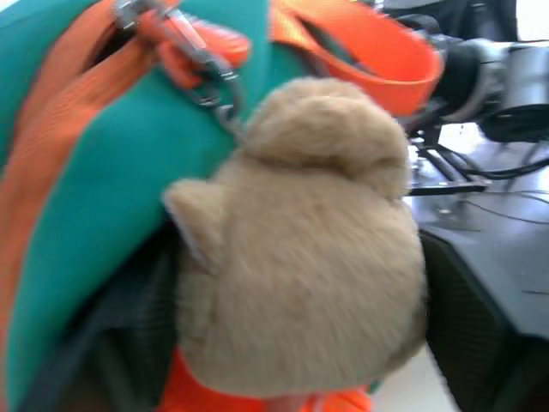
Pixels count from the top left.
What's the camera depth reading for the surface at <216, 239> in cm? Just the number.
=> 7.0
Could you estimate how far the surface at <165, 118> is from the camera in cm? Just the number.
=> 7.1
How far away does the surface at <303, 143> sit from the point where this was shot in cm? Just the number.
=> 7.5
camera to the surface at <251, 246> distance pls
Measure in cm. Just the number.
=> 7.1
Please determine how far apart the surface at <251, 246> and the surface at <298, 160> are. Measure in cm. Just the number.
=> 2.3
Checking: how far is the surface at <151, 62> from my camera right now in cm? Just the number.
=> 8.0
